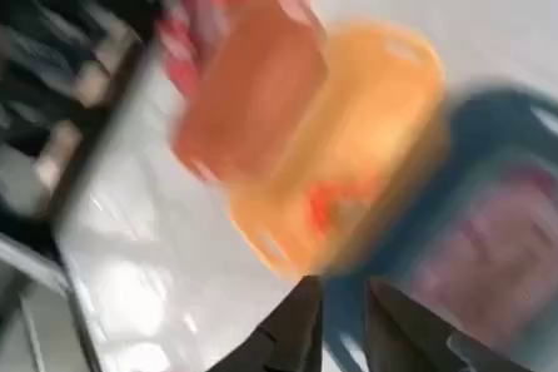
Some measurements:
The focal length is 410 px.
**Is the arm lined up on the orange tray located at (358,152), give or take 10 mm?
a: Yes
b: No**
b: No

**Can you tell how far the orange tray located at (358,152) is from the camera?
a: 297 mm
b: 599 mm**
a: 297 mm

